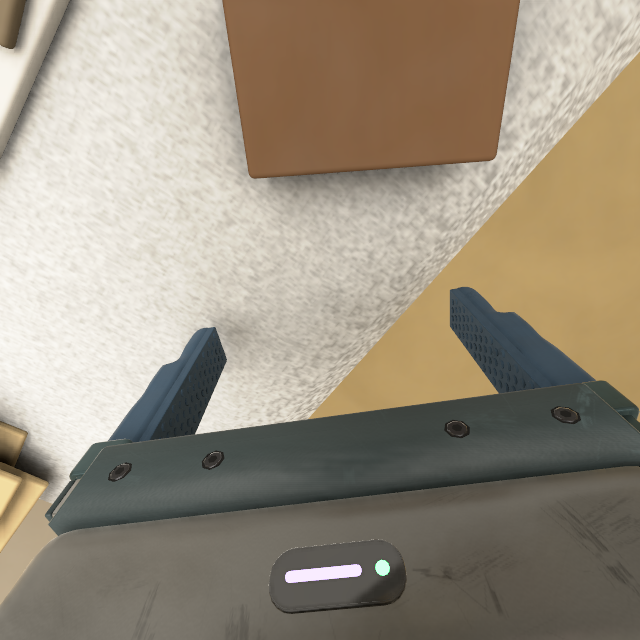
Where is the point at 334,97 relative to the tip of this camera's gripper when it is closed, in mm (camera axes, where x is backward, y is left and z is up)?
(51, 1, 77)

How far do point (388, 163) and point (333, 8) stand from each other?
47 mm

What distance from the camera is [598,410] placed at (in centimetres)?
6.5

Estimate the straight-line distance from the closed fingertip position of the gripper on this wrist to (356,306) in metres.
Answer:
0.029

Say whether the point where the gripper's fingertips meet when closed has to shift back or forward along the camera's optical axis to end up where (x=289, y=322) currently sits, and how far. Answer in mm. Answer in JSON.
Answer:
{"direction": "forward", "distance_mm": 21}

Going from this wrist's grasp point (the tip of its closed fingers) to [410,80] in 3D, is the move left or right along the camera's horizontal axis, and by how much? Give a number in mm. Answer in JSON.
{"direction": "right", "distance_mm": 23}

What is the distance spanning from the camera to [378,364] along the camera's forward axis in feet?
3.739

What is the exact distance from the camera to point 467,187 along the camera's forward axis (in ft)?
0.526

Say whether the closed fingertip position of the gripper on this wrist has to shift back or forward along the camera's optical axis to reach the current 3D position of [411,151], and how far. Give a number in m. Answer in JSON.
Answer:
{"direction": "back", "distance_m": 0.044}

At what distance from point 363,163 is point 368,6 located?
0.043 meters

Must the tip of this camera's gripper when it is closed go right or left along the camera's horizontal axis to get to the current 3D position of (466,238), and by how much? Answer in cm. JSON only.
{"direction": "right", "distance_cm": 7.8}

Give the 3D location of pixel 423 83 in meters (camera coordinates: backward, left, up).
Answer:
(-0.111, -0.034, 0.077)

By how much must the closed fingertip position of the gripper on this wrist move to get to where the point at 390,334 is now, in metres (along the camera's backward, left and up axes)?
(-0.923, -0.220, -0.044)

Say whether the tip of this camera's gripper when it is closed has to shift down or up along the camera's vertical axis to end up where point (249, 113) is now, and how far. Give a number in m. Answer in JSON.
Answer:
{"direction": "up", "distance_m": 0.073}

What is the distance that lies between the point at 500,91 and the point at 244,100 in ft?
0.278

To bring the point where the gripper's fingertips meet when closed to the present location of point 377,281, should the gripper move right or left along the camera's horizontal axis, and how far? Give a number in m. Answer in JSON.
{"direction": "right", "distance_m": 0.024}

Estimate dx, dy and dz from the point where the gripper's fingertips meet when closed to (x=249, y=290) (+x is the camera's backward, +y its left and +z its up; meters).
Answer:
(-0.012, 0.043, 0.018)

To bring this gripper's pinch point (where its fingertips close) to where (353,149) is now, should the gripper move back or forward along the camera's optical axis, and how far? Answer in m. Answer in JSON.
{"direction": "back", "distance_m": 0.044}

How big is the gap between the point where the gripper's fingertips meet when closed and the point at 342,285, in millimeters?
25

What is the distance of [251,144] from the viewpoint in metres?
0.119
